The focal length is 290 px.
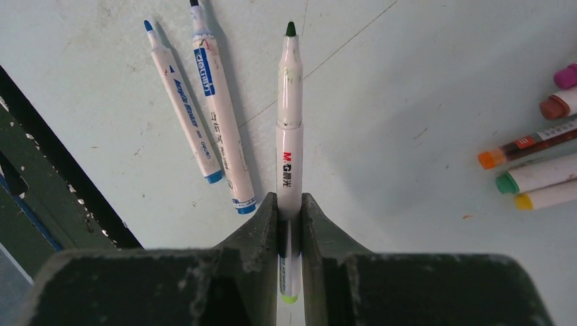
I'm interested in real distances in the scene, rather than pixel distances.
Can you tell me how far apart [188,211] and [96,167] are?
0.279 feet

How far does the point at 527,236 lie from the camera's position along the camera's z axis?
172 millimetres

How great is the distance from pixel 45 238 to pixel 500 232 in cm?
36.3

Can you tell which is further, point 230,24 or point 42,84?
point 42,84

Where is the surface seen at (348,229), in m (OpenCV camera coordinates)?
(0.038, 0.044, 0.198)

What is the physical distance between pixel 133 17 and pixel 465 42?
0.20 metres

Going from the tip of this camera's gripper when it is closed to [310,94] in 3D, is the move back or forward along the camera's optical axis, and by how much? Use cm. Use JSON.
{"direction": "forward", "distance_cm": 2.8}

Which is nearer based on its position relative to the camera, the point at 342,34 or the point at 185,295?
the point at 185,295

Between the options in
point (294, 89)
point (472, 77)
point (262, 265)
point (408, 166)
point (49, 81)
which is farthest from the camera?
point (49, 81)

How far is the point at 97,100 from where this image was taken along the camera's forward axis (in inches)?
8.51

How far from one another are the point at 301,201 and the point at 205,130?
0.362 feet

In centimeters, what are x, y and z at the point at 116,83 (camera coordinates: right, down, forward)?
(-12.5, -5.7, 20.8)

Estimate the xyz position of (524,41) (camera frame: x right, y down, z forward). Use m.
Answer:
(0.117, -0.061, 0.145)

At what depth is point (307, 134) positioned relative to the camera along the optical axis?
18.5 centimetres

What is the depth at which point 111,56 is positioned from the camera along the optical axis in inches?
7.99

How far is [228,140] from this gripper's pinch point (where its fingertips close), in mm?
60

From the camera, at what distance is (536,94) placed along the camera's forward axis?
150 mm

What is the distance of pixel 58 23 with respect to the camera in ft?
0.67

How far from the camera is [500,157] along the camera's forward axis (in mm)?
156

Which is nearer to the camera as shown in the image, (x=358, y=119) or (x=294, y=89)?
(x=294, y=89)

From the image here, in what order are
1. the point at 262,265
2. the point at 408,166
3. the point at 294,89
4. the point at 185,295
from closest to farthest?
the point at 185,295
the point at 262,265
the point at 294,89
the point at 408,166

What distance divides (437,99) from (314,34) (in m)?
0.08

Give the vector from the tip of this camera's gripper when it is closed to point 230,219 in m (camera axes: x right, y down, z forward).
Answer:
(-0.044, 0.024, 0.069)

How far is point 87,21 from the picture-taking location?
19.9cm

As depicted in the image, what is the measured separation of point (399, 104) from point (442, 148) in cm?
3.6

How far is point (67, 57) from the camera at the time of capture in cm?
21.2

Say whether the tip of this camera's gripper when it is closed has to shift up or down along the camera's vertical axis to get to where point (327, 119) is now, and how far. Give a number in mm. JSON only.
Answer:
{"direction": "up", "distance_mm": 45}
